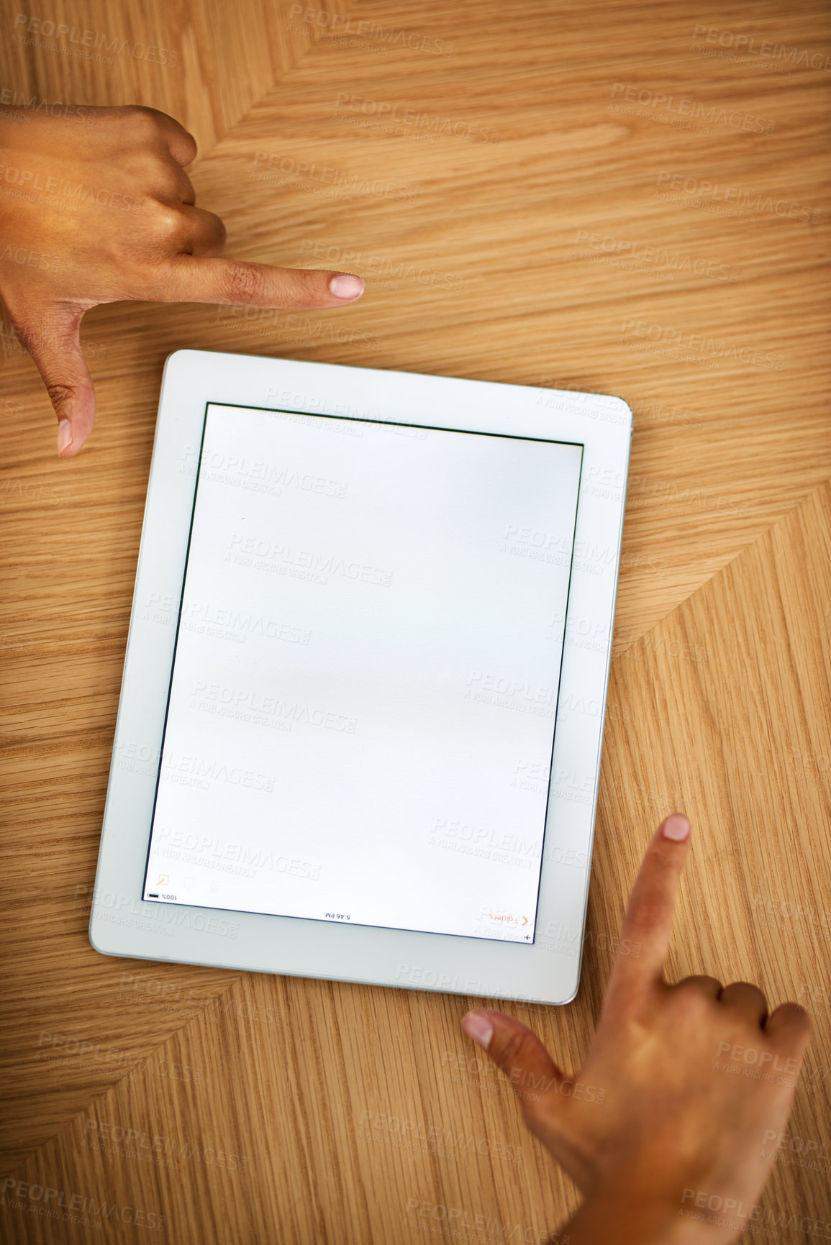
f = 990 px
camera to the white tablet at column 364, row 679 distance pls
Answer:
391 millimetres.
If I drew a straight line from the white tablet at column 364, row 679 to the surface at column 309, row 608, how long would it be?
Answer:
35 millimetres.
what is distance of the surface at column 647, row 974 to the camera
Answer:
356 millimetres.
